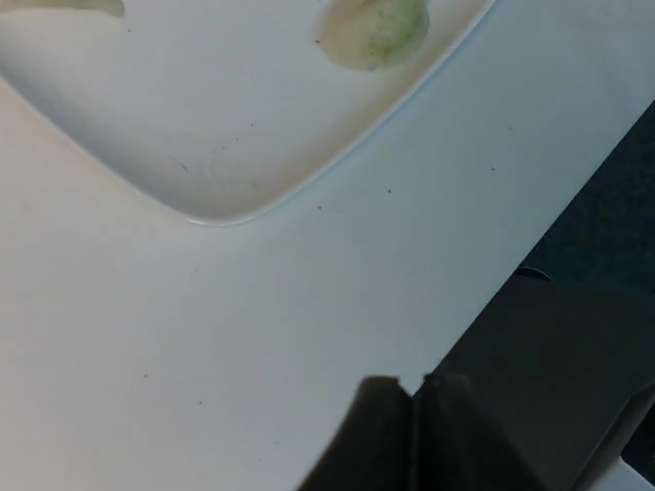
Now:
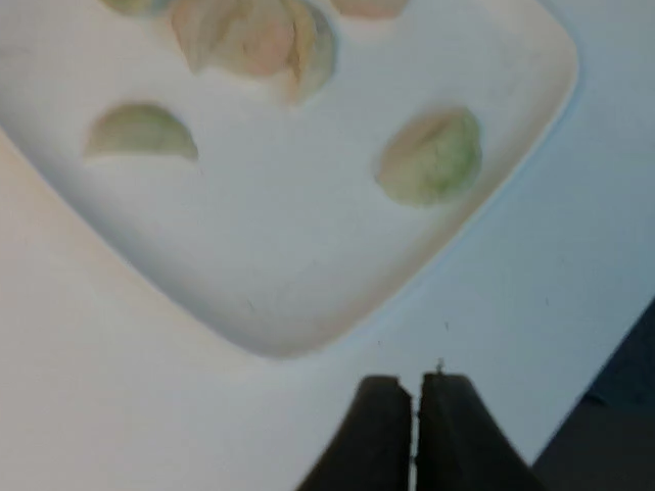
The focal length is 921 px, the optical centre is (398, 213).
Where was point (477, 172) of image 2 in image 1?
[424, 36]
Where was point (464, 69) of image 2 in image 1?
out of view
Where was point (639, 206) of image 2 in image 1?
[588, 76]
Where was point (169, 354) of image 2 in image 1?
[100, 223]
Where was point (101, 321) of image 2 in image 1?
[27, 187]
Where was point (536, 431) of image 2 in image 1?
[478, 300]
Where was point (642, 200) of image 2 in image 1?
[591, 70]
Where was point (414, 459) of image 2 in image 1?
on the gripper
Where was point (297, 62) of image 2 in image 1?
out of view
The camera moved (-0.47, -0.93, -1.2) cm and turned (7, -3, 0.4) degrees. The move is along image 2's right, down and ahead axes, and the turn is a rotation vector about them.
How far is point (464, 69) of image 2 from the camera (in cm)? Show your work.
Same point in image 1: out of view, so can't triangulate
Depth ≈ 47.2 cm
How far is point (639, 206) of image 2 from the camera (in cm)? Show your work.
Same point in image 1: (588, 76)
Lens distortion: small
Corrected for the turn = (588, 76) rotated by (-7, 3, -0.4) degrees = (636, 187)
Parallax in y = 187 − 206 = -19 px
Pixels from centre = 187 − 213 = -26 px
Depth = (focal length × move down − pixels from centre × move ahead) ÷ parallax = (921 × (-0.93) − (-26) × (-1.2)) ÷ (-19) = (-856.53 − 31.2) ÷ (-19) = -887.73 ÷ (-19) = 46.7 cm
